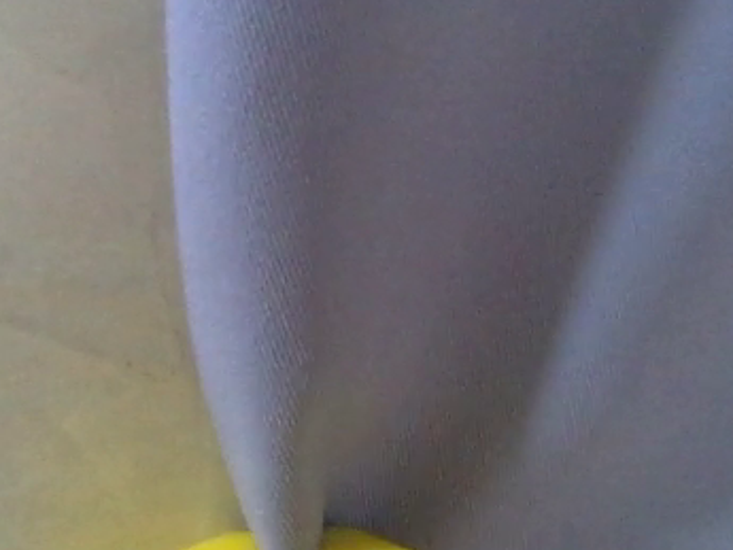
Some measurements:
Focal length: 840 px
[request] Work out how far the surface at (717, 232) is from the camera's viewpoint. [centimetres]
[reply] 10
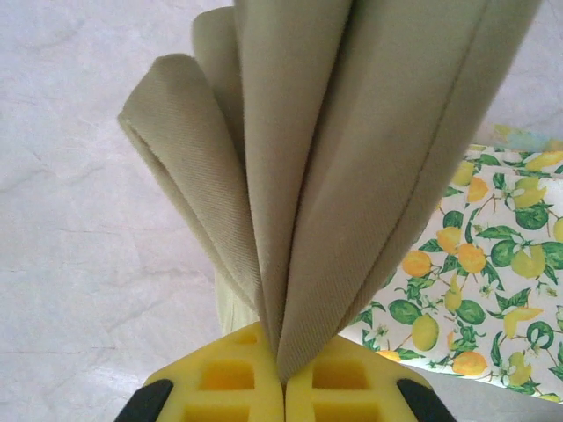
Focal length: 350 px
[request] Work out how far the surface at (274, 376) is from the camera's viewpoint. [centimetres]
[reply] 6
